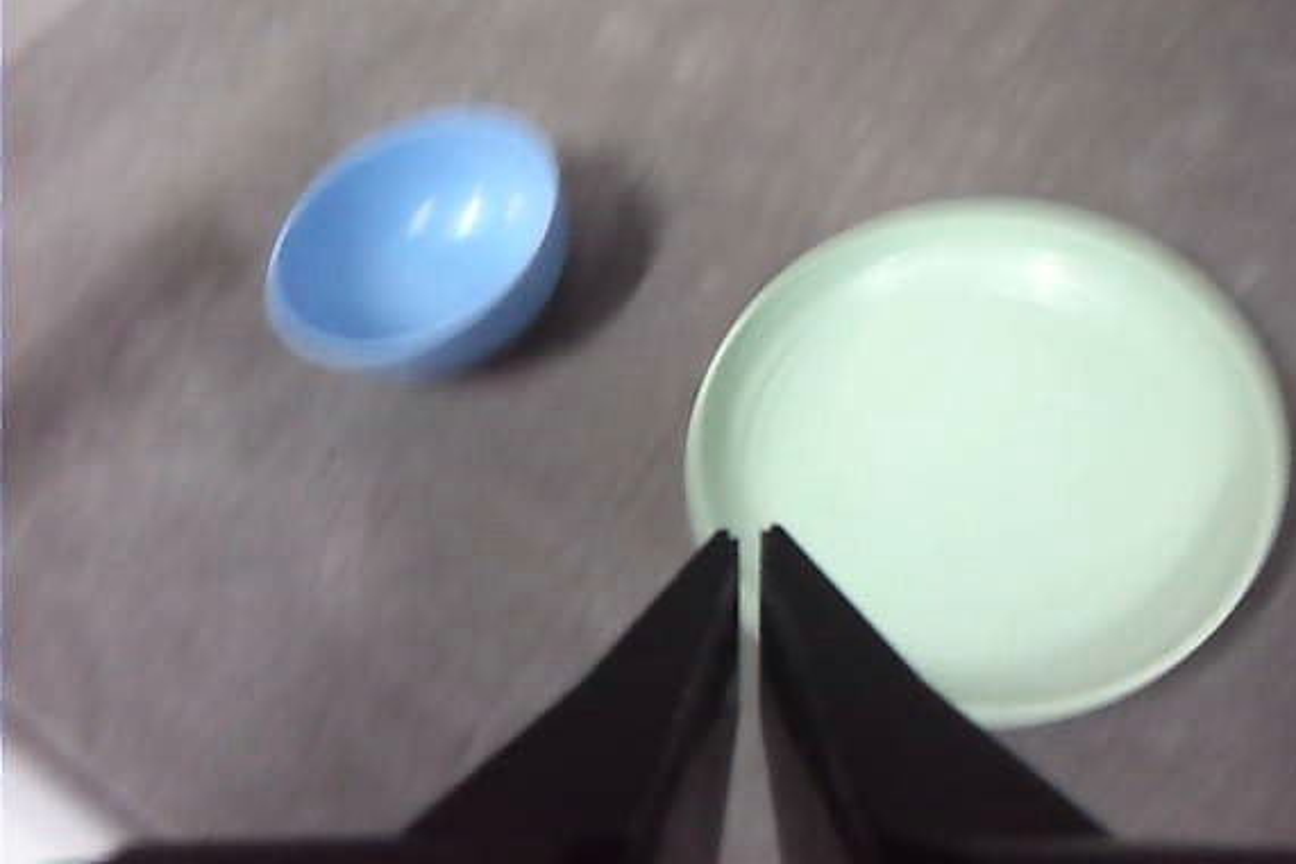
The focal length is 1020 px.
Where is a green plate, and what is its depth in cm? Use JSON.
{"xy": [995, 404], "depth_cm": 38.5}
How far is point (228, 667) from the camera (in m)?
0.41
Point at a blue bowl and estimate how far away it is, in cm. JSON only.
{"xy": [421, 252], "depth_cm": 50.6}
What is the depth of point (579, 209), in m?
0.51
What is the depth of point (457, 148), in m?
0.49
